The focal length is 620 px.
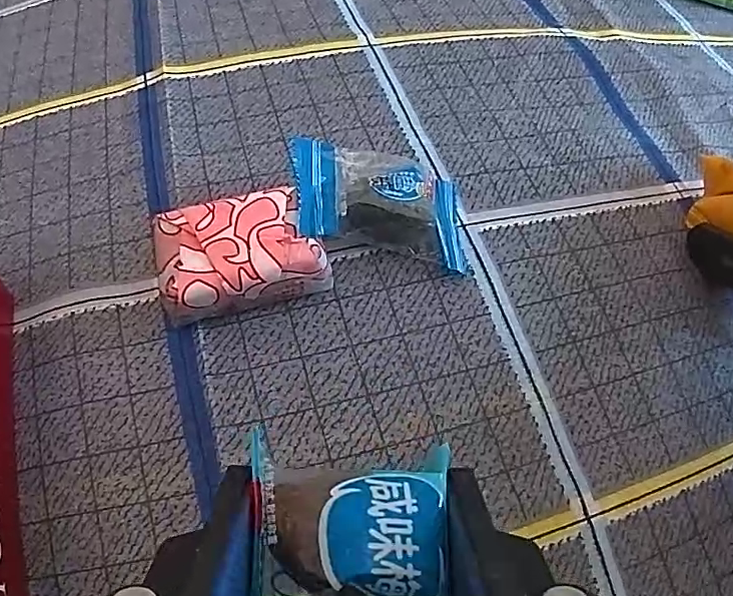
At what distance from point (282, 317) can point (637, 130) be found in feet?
0.599

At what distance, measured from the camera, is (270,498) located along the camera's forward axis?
0.105 meters

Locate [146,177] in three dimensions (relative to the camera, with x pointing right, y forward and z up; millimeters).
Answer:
(-83, 220, 46)

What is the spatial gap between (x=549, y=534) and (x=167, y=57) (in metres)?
0.246

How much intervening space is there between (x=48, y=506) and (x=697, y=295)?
0.235m

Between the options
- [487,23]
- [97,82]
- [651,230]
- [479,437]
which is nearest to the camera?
[479,437]

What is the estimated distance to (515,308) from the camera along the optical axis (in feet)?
0.662

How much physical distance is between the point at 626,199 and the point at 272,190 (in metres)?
0.141

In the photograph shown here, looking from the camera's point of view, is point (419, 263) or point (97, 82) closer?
point (419, 263)

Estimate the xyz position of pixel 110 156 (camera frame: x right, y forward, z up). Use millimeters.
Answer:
(-101, 226, 57)

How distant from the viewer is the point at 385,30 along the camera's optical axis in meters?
0.277

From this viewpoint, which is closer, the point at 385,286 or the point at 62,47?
the point at 385,286

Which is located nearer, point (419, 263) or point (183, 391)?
point (183, 391)

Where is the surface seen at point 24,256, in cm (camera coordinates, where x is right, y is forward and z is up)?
(-12.4, 20.0, 1.6)

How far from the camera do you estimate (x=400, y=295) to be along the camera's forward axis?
201 millimetres

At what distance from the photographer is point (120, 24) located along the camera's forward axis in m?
0.273

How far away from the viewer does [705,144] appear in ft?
0.841

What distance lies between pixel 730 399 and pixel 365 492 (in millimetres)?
160

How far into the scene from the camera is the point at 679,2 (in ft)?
1.088

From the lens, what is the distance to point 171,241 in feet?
0.583

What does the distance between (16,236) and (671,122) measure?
0.289 m

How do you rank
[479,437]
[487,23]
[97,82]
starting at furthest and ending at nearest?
[487,23], [97,82], [479,437]

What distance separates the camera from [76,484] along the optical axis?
0.527ft
